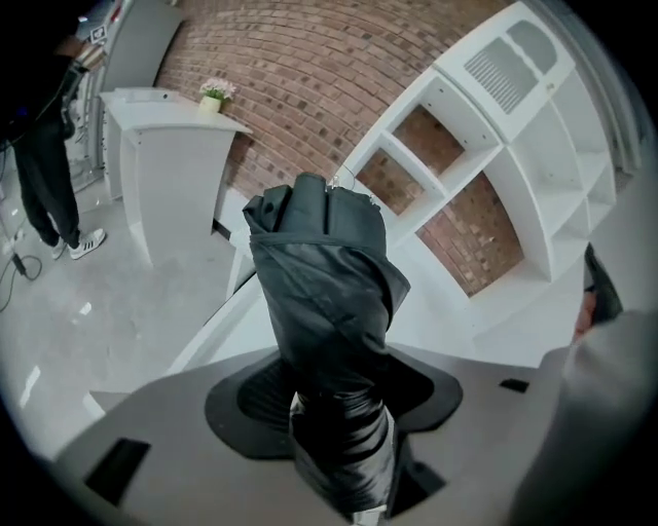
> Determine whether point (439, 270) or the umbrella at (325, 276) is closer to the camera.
the umbrella at (325, 276)
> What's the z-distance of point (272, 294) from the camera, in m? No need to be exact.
about 0.08m
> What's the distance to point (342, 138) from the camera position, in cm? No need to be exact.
about 56cm
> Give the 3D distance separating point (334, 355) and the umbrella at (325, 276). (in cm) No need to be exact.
about 4cm
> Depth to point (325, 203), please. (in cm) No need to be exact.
about 8cm
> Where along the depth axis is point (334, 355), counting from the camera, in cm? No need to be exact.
about 7cm
